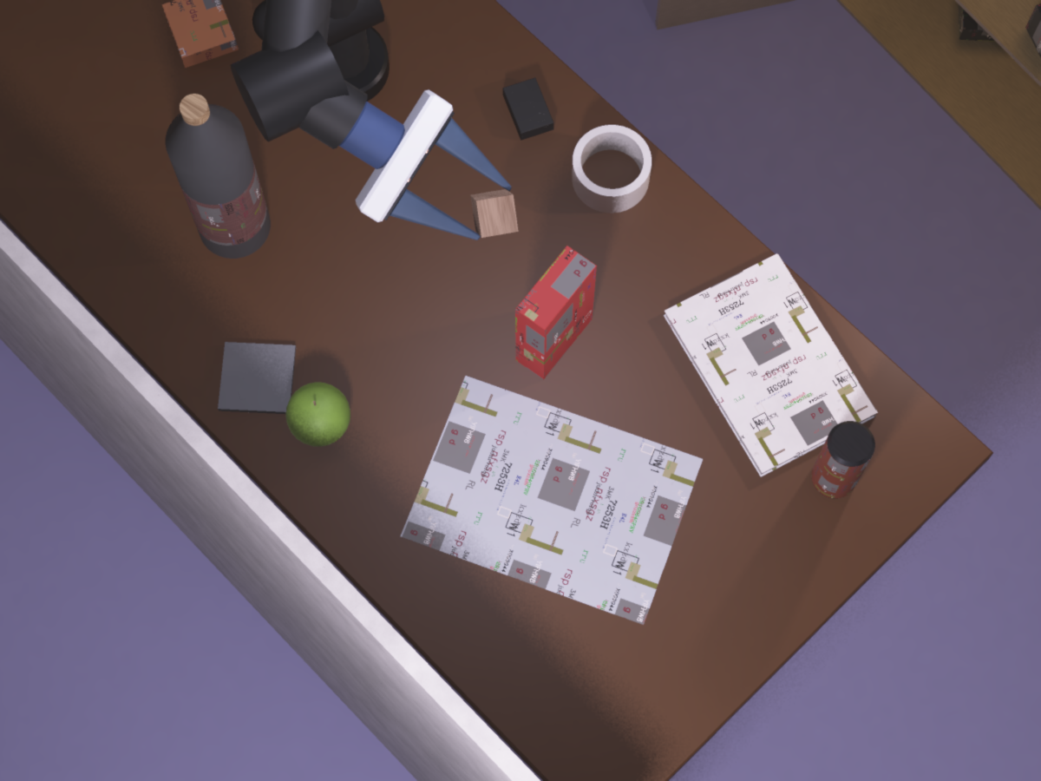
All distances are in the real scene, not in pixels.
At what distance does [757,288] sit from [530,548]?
1.367 ft

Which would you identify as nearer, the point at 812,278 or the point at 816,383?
the point at 816,383

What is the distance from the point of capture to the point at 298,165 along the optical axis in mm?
2416

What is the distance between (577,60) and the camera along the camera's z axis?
3.52 meters

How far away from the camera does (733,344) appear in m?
2.32

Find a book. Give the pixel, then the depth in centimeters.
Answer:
[769, 364], 231.1 centimeters

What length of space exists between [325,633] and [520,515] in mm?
338

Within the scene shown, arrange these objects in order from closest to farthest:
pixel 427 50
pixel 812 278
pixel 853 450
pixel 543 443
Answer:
pixel 853 450, pixel 543 443, pixel 427 50, pixel 812 278

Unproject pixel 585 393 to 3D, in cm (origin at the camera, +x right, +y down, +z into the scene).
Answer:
(7.6, 0.4, 231.6)

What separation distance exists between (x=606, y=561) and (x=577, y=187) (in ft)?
1.52

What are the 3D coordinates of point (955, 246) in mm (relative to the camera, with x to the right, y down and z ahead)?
(755, -251, 3402)

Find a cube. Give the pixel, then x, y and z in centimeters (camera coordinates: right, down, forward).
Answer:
(494,213), at (-2.7, -18.0, 198.5)

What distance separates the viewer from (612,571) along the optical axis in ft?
7.37

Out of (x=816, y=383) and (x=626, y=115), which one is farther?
(x=626, y=115)

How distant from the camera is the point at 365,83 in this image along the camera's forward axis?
2413 mm

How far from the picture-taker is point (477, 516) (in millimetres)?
2267

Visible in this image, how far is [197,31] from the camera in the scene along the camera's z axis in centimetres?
244.7

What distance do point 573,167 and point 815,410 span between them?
0.41 m

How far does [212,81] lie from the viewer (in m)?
2.45
